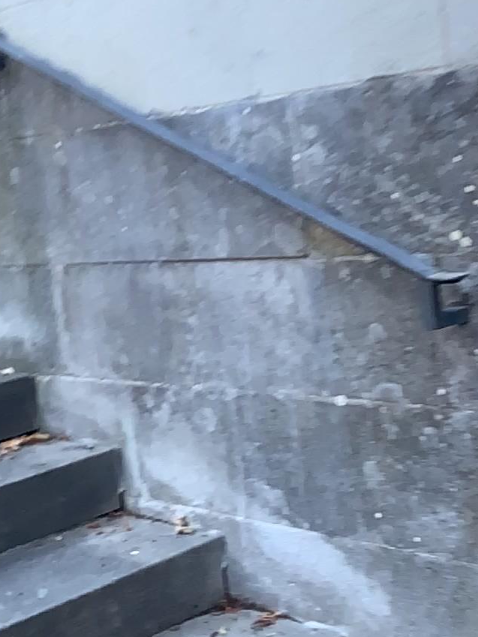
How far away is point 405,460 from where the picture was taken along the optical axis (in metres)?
2.21

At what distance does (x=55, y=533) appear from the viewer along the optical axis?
8.79ft

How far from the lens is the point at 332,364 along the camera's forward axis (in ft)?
7.58

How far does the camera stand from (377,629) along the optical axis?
7.59 feet

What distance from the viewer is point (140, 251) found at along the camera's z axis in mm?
2674

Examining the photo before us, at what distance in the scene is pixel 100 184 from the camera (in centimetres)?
275

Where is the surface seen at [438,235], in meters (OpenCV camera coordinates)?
(0.35, -0.15, 2.09)

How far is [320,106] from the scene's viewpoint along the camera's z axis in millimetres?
2232

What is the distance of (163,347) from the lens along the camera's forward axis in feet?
8.75

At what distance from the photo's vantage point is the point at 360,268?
2.23m

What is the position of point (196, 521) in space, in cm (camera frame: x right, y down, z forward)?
(-9, 45, 266)
